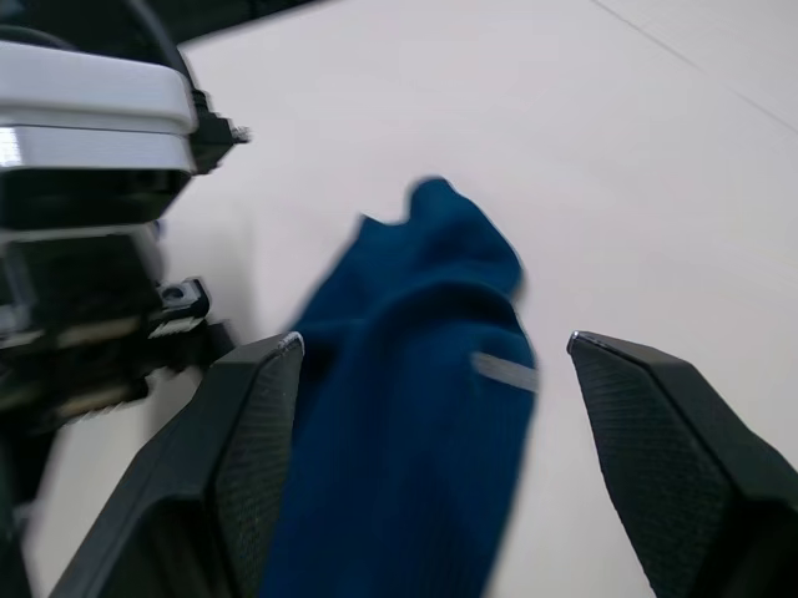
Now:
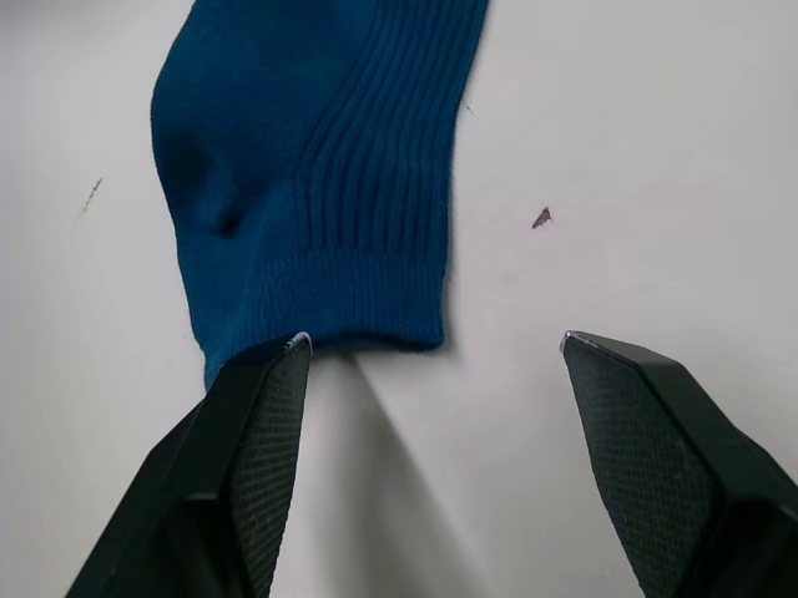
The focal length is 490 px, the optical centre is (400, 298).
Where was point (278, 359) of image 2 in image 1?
on the gripper
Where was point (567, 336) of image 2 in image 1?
on the gripper
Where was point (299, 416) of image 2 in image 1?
on the gripper
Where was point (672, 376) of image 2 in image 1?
on the gripper
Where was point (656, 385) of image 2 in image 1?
on the gripper
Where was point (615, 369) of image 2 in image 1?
on the gripper
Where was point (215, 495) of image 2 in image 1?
on the gripper
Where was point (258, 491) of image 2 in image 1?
on the gripper
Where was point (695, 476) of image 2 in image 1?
on the gripper
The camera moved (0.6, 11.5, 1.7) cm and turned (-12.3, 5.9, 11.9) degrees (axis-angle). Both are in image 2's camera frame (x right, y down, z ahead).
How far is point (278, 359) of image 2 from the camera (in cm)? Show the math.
In image 1: it moves with the camera, so can't triangulate
Depth ≈ 7.9 cm
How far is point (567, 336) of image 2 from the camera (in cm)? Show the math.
In image 1: it moves with the camera, so can't triangulate
Depth ≈ 10.4 cm
